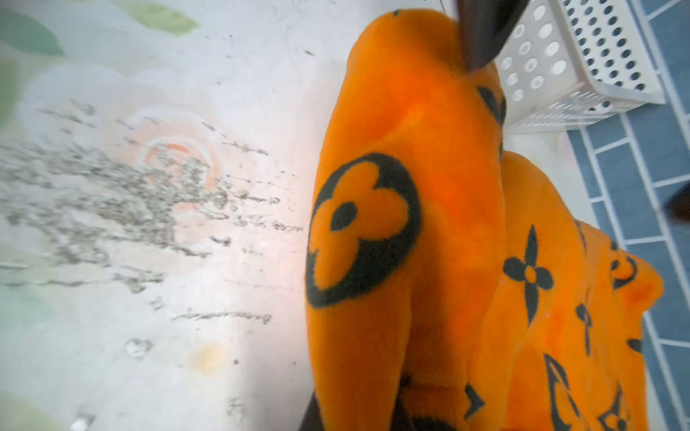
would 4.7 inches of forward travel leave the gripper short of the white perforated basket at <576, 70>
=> Yep.
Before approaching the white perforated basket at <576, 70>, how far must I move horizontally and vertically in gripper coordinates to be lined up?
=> Move the gripper 189 millimetres right and 104 millimetres up.
